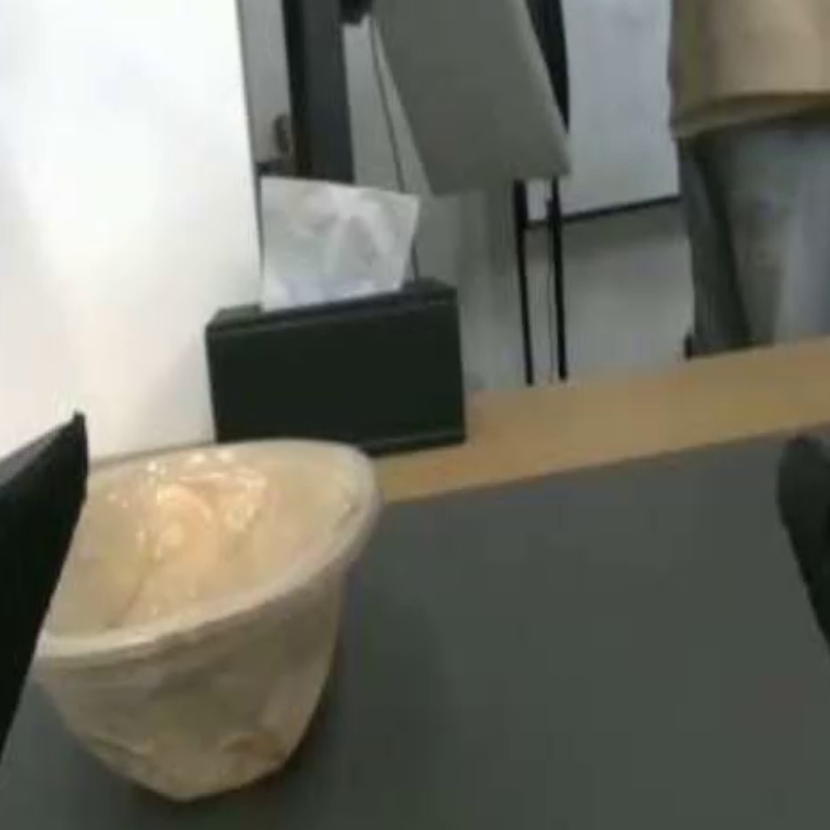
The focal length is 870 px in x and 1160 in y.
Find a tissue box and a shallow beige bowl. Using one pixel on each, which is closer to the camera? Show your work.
Tissue box: at (367, 369), depth: about 67.9 cm
Shallow beige bowl: at (195, 615), depth: about 25.5 cm
Compare the depths: 25.5 < 67.9
Closer to the camera: shallow beige bowl
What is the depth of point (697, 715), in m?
0.336
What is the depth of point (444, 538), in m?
0.517
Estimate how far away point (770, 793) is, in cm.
29.6
